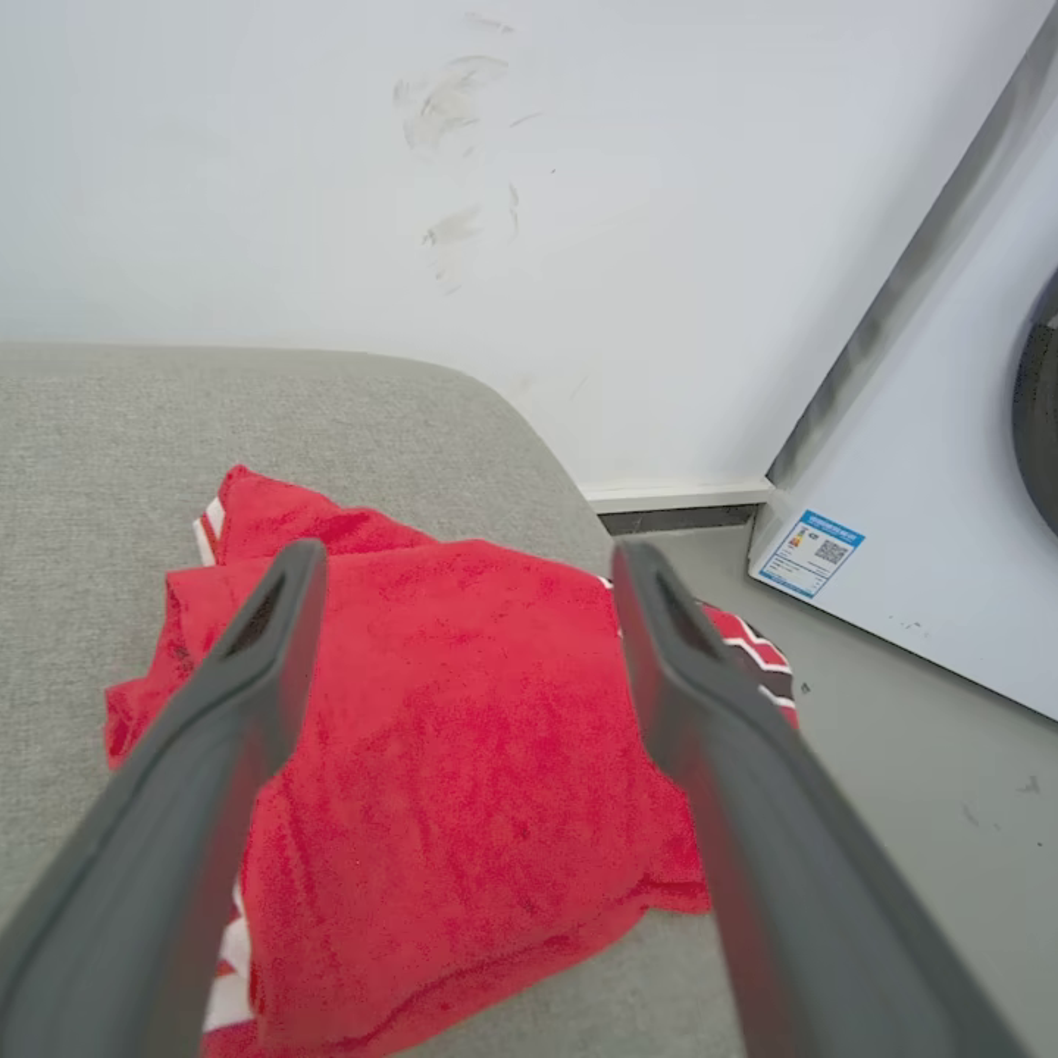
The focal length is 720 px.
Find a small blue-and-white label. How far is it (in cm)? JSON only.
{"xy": [811, 551], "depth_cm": 82.4}
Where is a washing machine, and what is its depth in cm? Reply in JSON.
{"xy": [992, 648], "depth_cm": 78.1}
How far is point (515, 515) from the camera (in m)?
0.35
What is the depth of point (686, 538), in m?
0.92
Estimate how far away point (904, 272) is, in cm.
75.7
